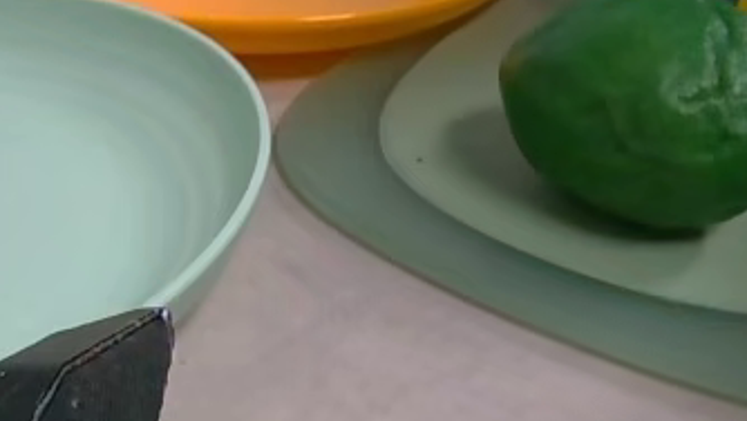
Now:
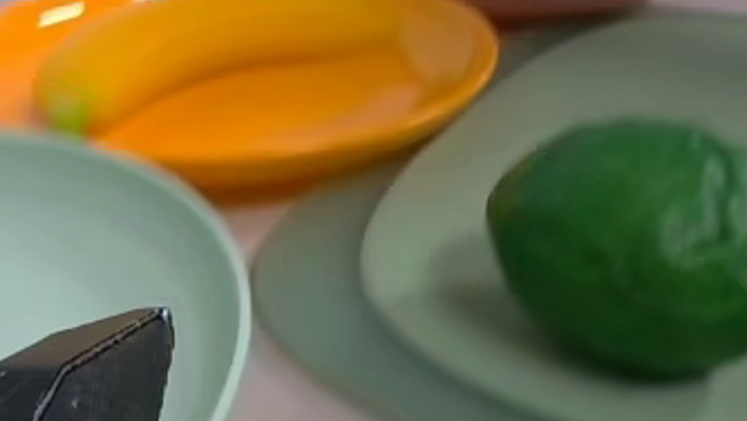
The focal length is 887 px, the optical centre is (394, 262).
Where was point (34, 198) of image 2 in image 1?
[74, 54]
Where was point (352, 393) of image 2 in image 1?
[362, 232]
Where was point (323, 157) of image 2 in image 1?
[350, 32]
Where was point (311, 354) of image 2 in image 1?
[327, 199]
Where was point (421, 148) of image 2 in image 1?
[448, 33]
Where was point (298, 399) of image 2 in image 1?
[312, 235]
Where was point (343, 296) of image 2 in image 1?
[360, 153]
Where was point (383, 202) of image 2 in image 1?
[405, 75]
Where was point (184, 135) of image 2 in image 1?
[219, 12]
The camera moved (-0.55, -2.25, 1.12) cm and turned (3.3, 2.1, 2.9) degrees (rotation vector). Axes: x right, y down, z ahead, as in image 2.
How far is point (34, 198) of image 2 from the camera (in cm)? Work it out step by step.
In image 1: (74, 54)
Lens distortion: small
With the camera's turn undone = (74, 54) rotated by (-3.3, -2.1, -2.9) degrees = (32, 122)
Parallax in y = 122 - 198 = -76 px
Pixels from centre = 122 - 262 = -140 px
Depth = (focal length * move down - pixels from centre * move ahead) / parallax = (887 * (-2.25) - (-140) * 1.12) / (-76) = (-1995.75 - (-156.8)) / (-76) = -1838.95 / (-76) = 24.2 cm
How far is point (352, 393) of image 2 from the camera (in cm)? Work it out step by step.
In image 1: (362, 232)
Lens distortion: small
With the camera's turn undone = (362, 232) rotated by (-3.3, -2.1, -2.9) degrees = (329, 286)
Parallax in y = 286 - 393 = -107 px
Pixels from centre = 286 - 262 = 24 px
Depth = (focal length * move down - pixels from centre * move ahead) / parallax = (887 * (-2.25) - 24 * 1.12) / (-107) = (-1995.75 - 26.88) / (-107) = -2022.63 / (-107) = 18.9 cm
